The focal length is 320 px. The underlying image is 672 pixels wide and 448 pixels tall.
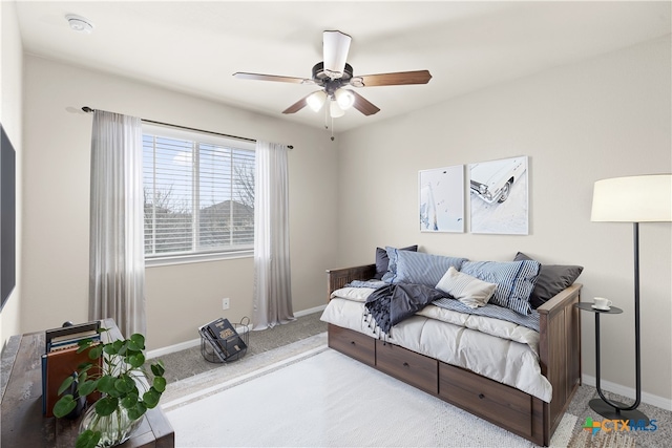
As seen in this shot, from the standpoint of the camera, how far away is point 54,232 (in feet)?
8.27

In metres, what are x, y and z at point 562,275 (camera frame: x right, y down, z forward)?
(1.69, 0.38, 2.40)

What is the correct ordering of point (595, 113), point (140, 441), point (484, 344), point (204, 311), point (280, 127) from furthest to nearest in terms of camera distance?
point (280, 127)
point (204, 311)
point (595, 113)
point (484, 344)
point (140, 441)

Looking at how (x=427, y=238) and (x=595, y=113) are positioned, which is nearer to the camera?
(x=595, y=113)

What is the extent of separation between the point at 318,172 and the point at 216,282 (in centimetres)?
194

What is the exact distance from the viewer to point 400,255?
10.9 ft

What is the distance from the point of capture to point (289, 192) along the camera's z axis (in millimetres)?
4074

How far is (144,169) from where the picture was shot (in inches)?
120

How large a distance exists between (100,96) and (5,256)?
1847 millimetres

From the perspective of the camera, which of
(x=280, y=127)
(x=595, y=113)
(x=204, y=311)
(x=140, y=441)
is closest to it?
(x=140, y=441)

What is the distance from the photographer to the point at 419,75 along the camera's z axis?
203cm

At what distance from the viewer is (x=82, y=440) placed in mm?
826

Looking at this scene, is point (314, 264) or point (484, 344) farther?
point (314, 264)

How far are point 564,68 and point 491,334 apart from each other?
7.32ft

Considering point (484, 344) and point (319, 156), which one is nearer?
point (484, 344)

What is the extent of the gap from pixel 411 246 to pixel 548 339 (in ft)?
6.48

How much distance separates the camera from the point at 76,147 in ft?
8.55

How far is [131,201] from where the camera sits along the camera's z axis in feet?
9.37

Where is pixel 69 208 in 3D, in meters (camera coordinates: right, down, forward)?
(-2.14, -0.13, 2.58)

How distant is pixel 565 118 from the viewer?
8.63 ft

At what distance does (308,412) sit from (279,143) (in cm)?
295

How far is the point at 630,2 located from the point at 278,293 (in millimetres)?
3813

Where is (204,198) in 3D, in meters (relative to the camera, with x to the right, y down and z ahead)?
(-1.42, -0.27, 3.48)
